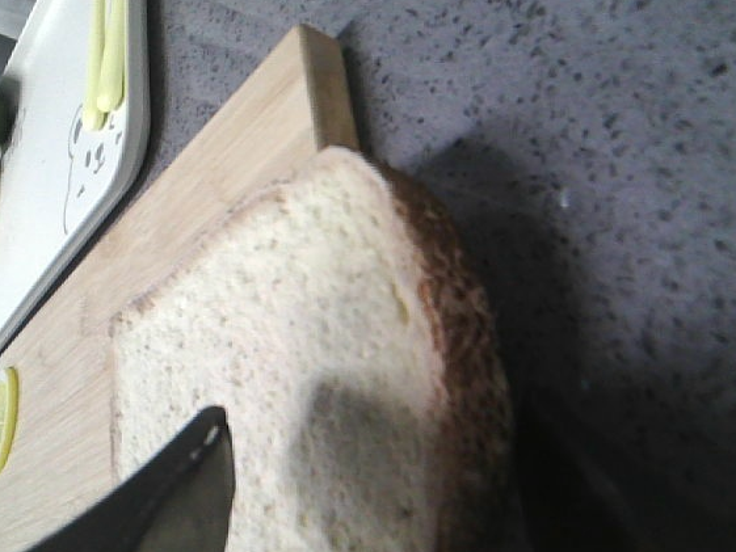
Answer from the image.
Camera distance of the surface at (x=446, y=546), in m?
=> about 0.101 m
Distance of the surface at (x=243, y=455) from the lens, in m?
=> about 0.145 m
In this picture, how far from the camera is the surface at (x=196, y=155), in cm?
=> about 23.1 cm
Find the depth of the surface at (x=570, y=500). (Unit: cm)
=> about 8.9 cm
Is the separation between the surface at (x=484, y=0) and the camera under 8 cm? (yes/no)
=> no
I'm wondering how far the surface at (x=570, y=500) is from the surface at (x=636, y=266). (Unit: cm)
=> about 4.9 cm
